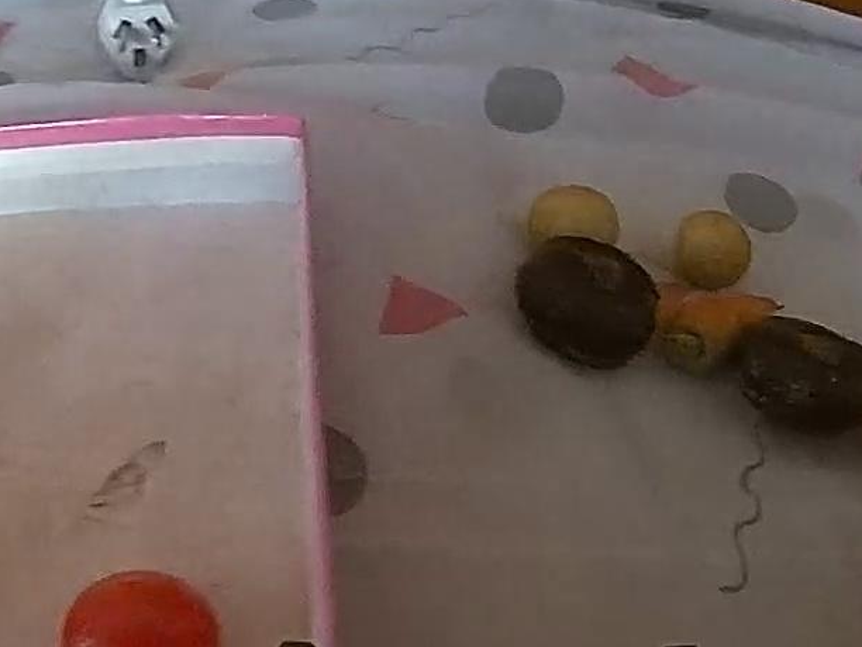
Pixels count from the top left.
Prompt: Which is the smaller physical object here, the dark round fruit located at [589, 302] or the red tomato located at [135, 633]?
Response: the red tomato

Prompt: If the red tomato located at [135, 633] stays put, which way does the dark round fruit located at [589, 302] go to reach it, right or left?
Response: left

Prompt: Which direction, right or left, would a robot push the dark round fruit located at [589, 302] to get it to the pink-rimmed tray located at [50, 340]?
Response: left

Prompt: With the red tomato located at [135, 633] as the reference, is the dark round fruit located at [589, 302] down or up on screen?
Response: up

